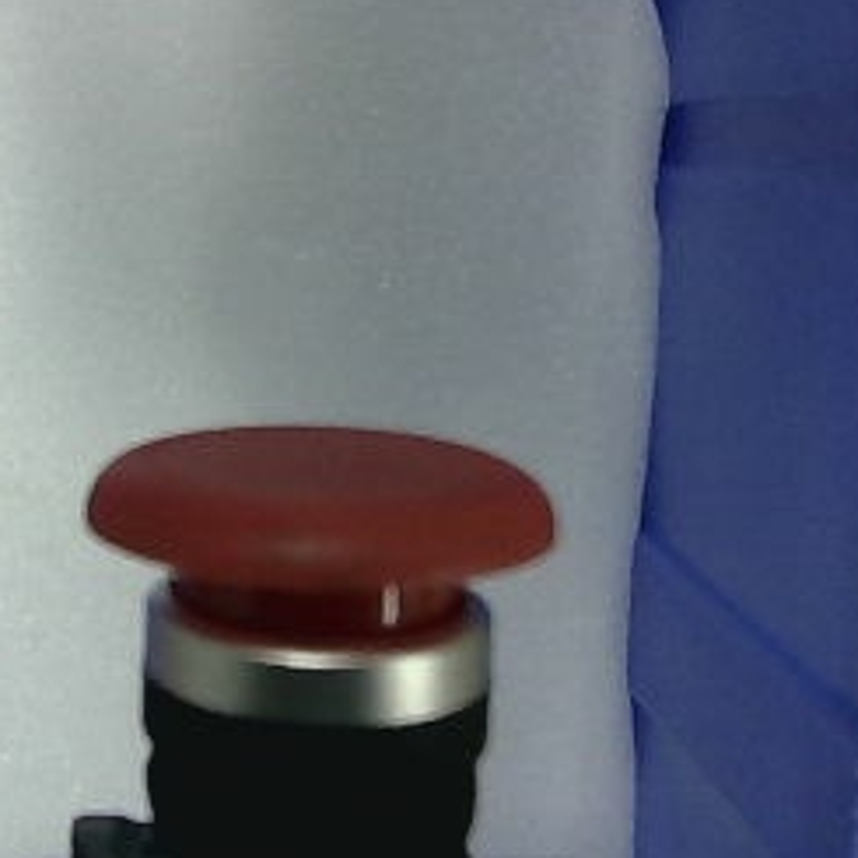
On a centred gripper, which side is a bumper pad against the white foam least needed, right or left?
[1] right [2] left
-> [1] right
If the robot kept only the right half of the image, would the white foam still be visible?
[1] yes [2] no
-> [2] no
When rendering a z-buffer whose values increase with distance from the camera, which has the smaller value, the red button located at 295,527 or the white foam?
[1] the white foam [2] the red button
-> [2] the red button
